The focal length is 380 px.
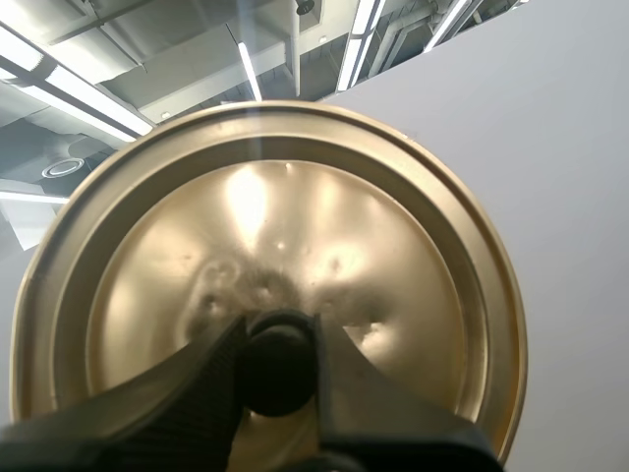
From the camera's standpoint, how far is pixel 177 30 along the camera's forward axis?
230.3 centimetres

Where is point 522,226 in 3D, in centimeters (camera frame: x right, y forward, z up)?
(22.7, 42.9, 0.8)

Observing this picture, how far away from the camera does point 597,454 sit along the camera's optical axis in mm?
431

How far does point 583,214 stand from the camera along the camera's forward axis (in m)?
0.428

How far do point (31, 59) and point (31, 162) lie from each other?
152.7cm

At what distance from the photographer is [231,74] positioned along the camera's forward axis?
2.856m

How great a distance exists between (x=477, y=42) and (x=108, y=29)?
7.508 feet

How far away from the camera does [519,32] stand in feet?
1.492

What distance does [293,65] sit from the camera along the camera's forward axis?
330.1 centimetres

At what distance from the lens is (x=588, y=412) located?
429mm

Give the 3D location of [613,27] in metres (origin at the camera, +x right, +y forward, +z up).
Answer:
(0.347, 0.451, 0.245)

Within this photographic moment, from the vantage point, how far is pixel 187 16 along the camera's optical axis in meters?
2.218

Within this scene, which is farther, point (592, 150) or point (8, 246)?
point (8, 246)

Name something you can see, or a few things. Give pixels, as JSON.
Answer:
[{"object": "gold lid", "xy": [393, 256]}]

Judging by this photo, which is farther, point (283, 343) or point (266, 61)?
point (266, 61)

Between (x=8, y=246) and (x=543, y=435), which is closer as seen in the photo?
(x=543, y=435)

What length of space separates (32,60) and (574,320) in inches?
66.12

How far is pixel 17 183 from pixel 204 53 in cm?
151.0
